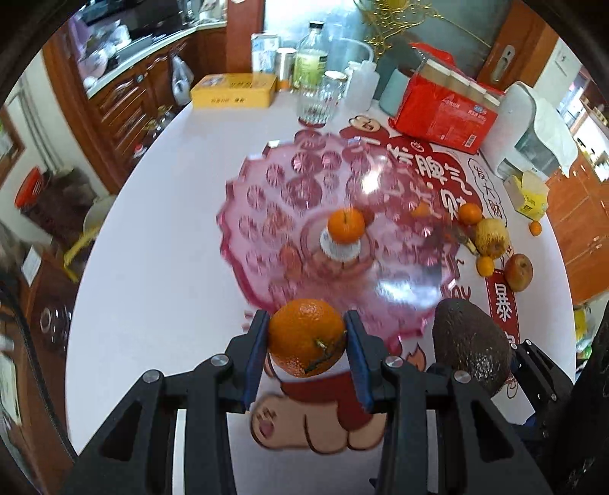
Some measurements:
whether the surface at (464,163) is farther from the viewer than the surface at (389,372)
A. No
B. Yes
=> B. Yes
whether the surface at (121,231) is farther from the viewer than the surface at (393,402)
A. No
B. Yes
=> B. Yes
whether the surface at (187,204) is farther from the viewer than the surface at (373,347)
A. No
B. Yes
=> B. Yes
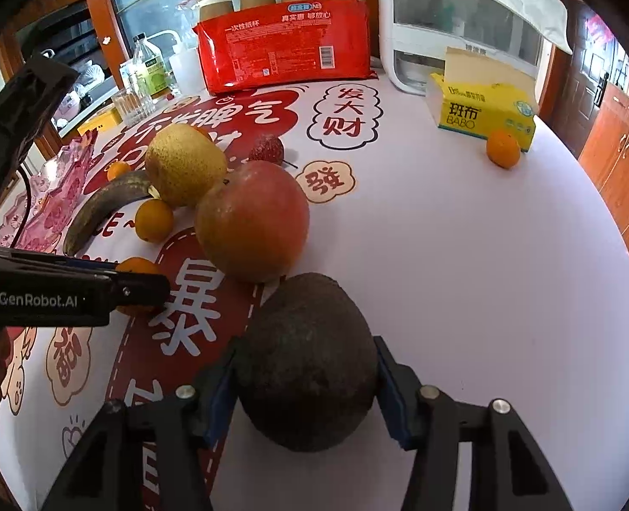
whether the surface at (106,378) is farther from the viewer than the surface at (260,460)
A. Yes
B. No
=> A. Yes
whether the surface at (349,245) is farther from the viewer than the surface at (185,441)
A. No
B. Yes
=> B. Yes
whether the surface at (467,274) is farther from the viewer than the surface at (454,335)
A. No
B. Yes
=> B. Yes
